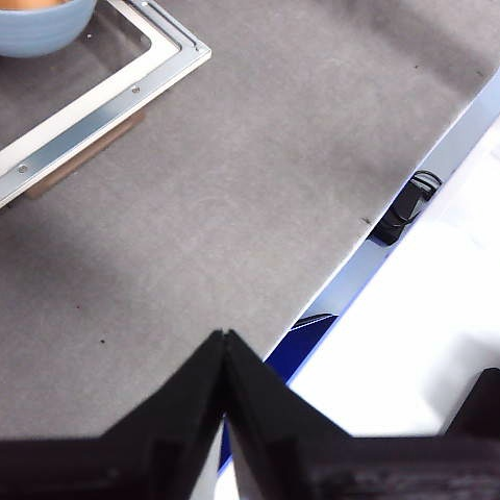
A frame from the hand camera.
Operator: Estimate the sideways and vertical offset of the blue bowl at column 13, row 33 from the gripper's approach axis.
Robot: left by 15.3 cm, then up by 9.8 cm
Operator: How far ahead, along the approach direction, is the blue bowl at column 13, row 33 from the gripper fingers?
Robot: around 27.0 cm
